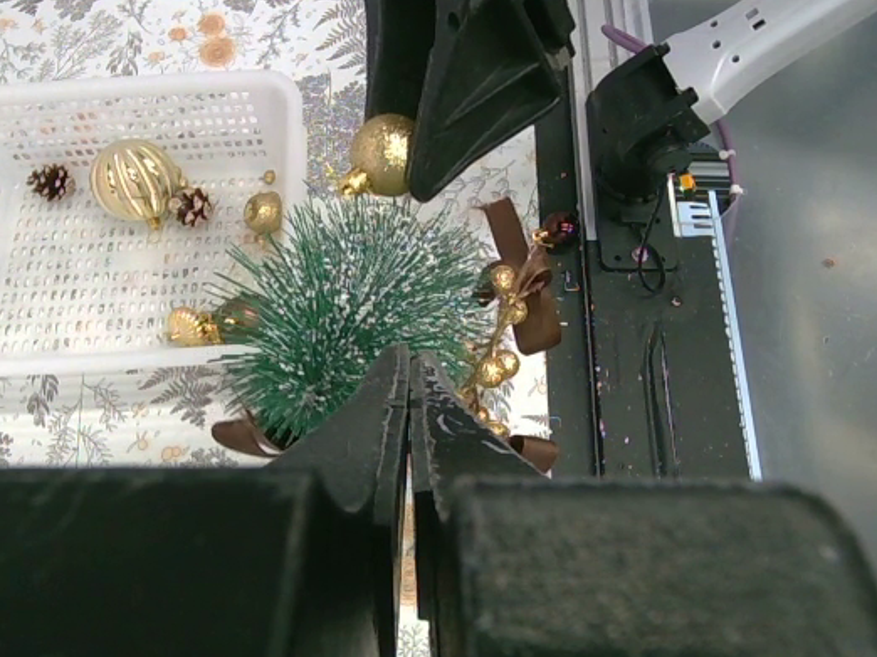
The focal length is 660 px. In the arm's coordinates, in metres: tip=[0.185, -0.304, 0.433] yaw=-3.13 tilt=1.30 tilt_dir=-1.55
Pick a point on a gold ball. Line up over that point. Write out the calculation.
Gold ball: at (382, 140)
Spot straight below the gripper: (407, 364)
Error right in the picture ~ -0.017 m
Error up in the picture ~ 0.134 m
Picture right, in the arm's axes = (cos(yaw), sin(yaw)) = (cos(-3.13), sin(-3.13)) = (-1.000, -0.012)
Picture up, in the arm's axes = (-sin(yaw), cos(yaw)) = (0.012, -1.000)
Move = error right * picture right + error up * picture up = -0.017 * (-1.000, -0.012) + 0.134 * (0.012, -1.000) = (0.019, -0.134) m
Target = tip + move = (0.185, -0.304) + (0.019, -0.134) = (0.204, -0.438) m
Distance to move = sqrt(0.019**2 + (-0.134)**2) = 0.135 m
Already lined up (within 0.02 m)? 0.135 >= 0.02, so no
